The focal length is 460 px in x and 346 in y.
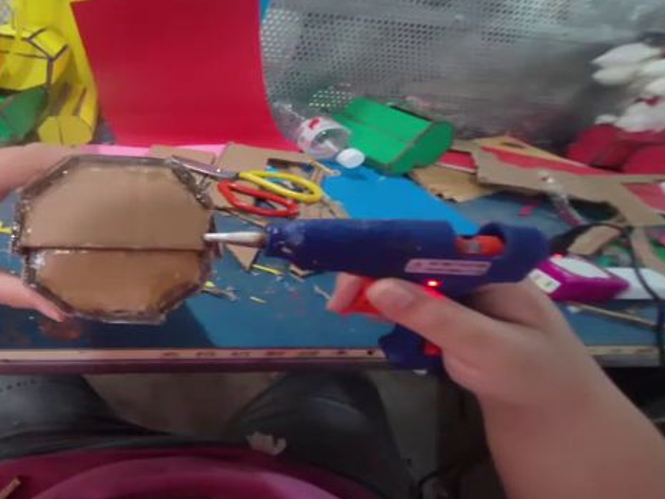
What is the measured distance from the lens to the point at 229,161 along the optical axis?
60.2cm

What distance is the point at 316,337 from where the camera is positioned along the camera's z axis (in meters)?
0.368

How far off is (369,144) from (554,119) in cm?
61.0

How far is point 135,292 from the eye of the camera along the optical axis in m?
0.180

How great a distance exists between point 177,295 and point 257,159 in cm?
47.0

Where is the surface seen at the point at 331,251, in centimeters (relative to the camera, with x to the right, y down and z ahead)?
(-0.1, 0.1, 19.3)

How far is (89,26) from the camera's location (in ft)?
1.786

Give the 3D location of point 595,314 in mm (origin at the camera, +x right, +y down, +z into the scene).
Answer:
(209, 74, 516)

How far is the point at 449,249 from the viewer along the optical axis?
205 millimetres

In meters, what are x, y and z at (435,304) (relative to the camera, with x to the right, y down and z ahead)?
(0.036, 0.029, 0.208)

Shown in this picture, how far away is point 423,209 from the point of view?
63.8 cm

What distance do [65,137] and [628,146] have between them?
3.022 feet

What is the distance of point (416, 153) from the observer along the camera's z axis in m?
0.708

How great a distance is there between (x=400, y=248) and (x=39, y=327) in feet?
0.759

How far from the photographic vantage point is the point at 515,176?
77.5 centimetres

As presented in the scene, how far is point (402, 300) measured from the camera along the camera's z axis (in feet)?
0.671
